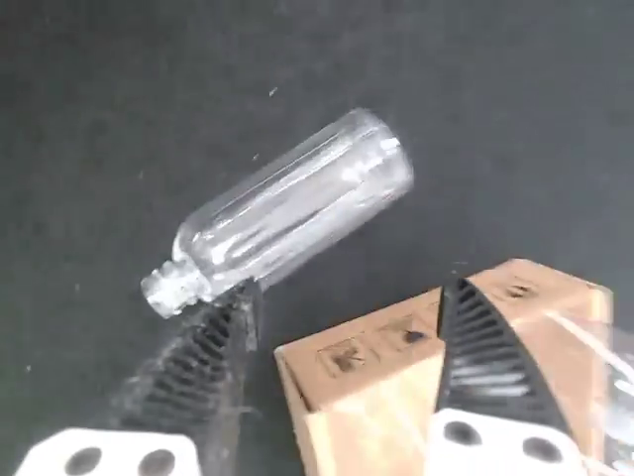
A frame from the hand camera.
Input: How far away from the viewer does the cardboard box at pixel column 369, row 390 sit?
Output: 17 cm
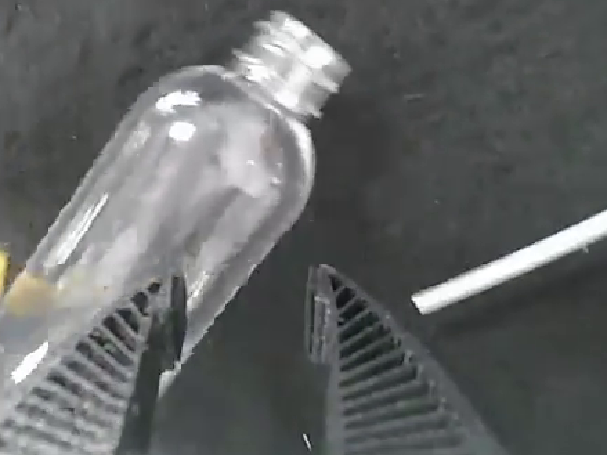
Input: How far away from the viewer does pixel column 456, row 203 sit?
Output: 14 cm
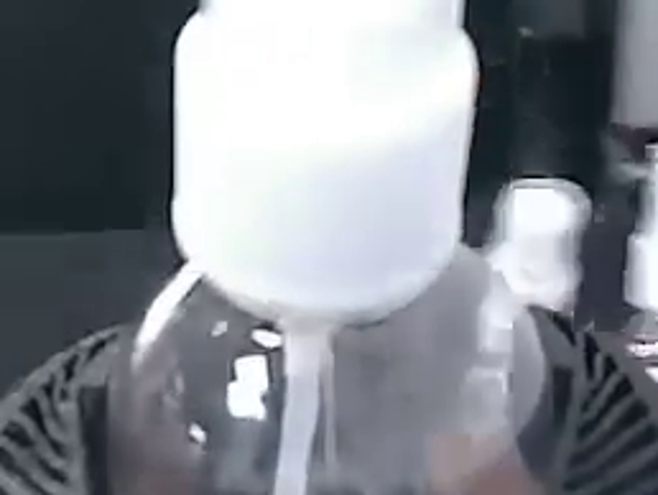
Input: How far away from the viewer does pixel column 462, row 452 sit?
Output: 10 cm
